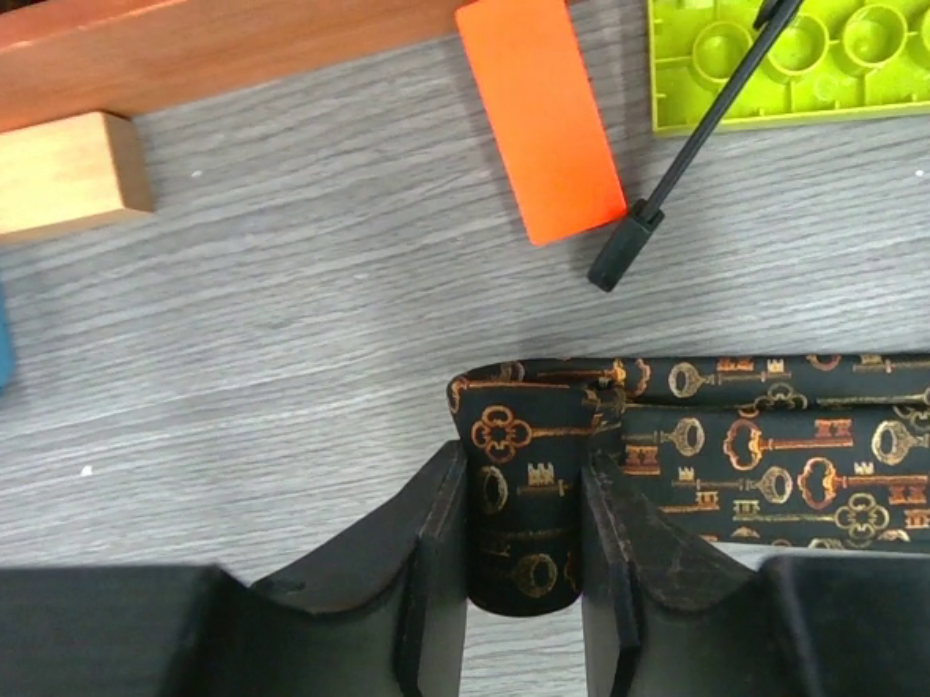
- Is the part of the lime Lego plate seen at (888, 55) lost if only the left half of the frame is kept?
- yes
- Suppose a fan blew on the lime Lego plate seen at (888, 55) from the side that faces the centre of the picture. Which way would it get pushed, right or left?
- right
